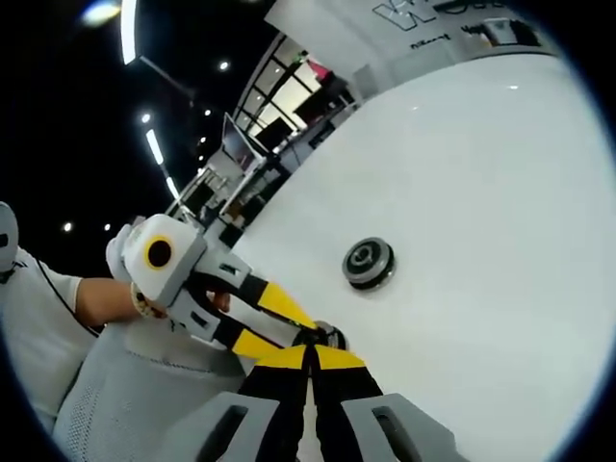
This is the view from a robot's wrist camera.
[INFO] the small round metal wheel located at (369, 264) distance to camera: 6 inches
